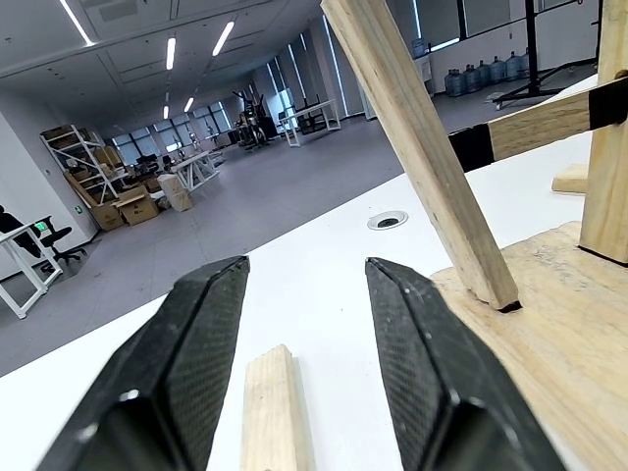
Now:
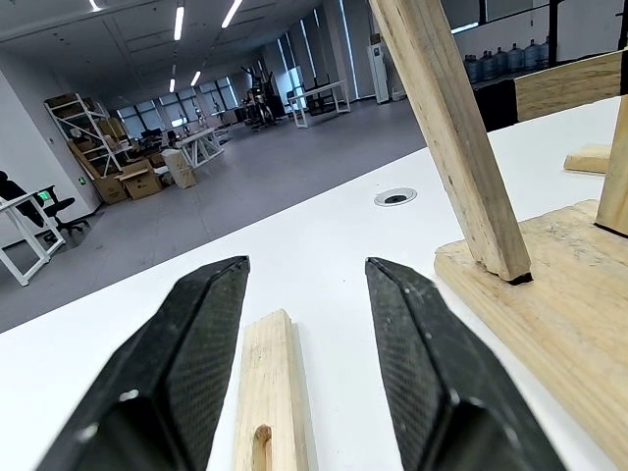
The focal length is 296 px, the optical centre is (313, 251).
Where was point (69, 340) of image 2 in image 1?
[71, 381]
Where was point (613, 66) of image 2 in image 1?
[582, 104]
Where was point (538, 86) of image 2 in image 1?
[511, 128]
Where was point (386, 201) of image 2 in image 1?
[378, 225]
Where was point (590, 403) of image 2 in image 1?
[581, 434]
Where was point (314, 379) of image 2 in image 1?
[316, 415]
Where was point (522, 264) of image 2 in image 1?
[510, 293]
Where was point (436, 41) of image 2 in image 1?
[411, 98]
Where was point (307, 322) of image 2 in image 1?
[307, 355]
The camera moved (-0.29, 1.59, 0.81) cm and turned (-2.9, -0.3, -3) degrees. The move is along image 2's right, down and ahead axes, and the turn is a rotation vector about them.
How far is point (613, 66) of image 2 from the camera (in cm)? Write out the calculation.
Match in image 1: (582, 104)
Lens distortion: too large to triangulate
Estimated depth ≈ 16.3 cm
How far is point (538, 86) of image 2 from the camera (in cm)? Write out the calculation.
Match in image 1: (511, 128)
Lens distortion: small
Without the rotation = (511, 128) rotated by (2.9, 0.3, 3) degrees = (524, 121)
Parallax in y = 121 - 86 = 35 px
Pixels from centre = 121 - 251 = -130 px
Depth = (focal length * move down - pixels from centre * move ahead) / parallax = (296 * 1.59 - (-130) * 0.81) / 35 = (470.64 - (-105.3)) / 35 = 575.94 / 35 = 16.5 cm
